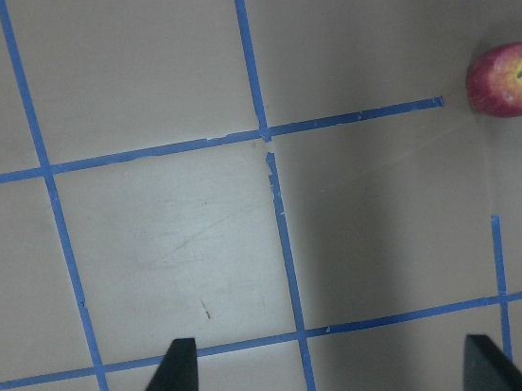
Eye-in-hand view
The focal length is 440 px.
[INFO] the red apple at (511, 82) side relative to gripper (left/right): right
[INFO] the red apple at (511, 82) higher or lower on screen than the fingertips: higher
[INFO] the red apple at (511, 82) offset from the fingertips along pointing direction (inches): 11
